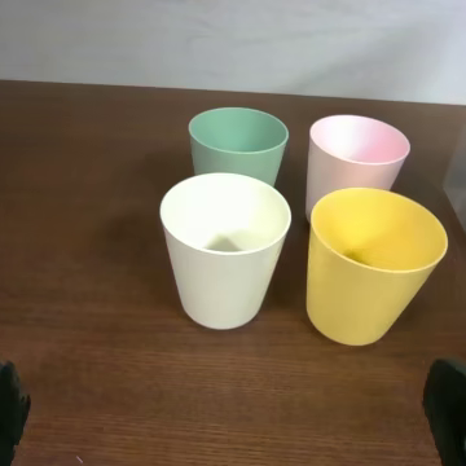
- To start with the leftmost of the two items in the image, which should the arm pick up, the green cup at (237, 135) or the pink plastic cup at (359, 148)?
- the green cup
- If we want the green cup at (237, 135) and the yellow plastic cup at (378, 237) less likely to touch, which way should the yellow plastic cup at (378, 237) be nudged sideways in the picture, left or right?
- right
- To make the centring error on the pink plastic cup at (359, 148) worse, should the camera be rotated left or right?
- left
